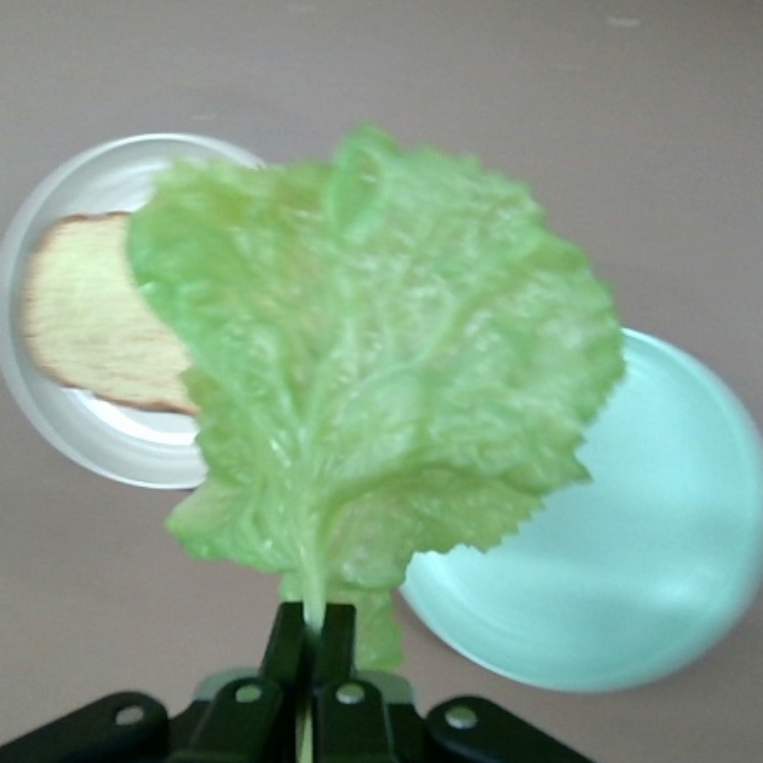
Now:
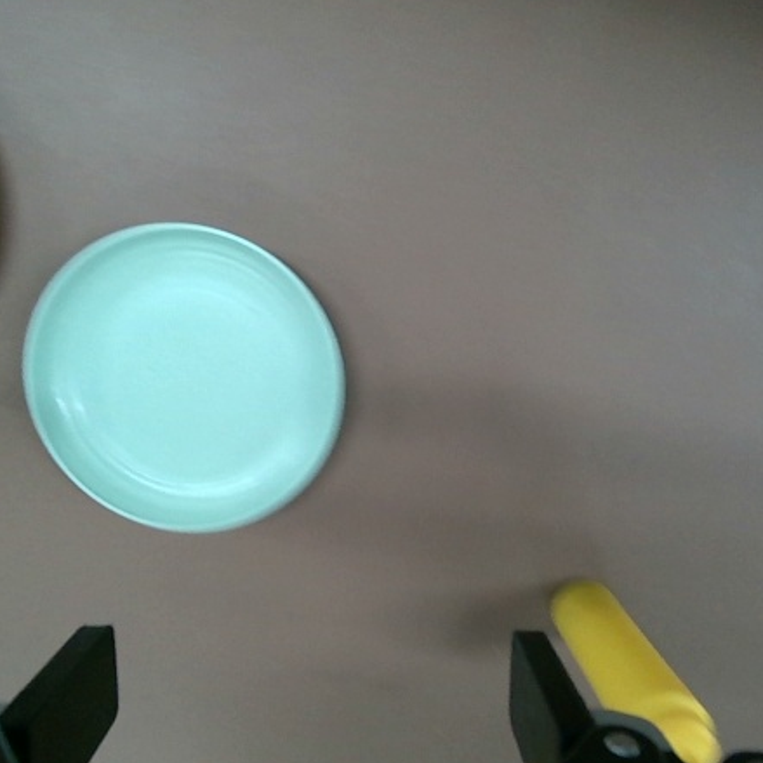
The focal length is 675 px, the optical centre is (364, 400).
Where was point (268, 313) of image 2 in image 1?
[656, 419]
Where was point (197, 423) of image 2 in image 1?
[567, 554]
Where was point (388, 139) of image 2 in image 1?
out of view
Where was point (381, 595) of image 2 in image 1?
out of view
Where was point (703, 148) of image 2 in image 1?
out of view
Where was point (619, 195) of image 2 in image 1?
out of view
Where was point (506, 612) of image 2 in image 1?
out of view
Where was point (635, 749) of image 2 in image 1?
on the gripper
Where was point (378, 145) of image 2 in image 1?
out of view
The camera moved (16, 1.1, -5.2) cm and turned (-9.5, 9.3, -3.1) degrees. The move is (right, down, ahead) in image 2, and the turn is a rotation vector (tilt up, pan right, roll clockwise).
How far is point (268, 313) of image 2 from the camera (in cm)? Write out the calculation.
Match in image 1: (656, 419)
Lens distortion: small
With the camera's turn undone = (656, 419) rotated by (9.5, -9.3, 3.1) degrees = (536, 321)
Disparity in x = 536 − 268 = 268 px
Pixels from centre = 536 − 364 = 172 px
Depth = (focal length × move right − pixels from centre × move ahead) / disparity = (675 × 16 − 172 × (-5.2)) / 268 = (10800 − (-894.4)) / 268 = 11694.4 / 268 = 43.6 cm
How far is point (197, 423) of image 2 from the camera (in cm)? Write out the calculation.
Match in image 1: (567, 554)
Lens distortion: small
With the camera's turn undone = (567, 554) rotated by (9.5, -9.3, 3.1) degrees = (443, 443)
Disparity in x = 443 − 197 = 246 px
Pixels from centre = 443 − 364 = 79 px
Depth = (focal length × move right − pixels from centre × move ahead) / disparity = (675 × 16 − 79 × (-5.2)) / 246 = (10800 − (-410.8)) / 246 = 11210.8 / 246 = 45.6 cm
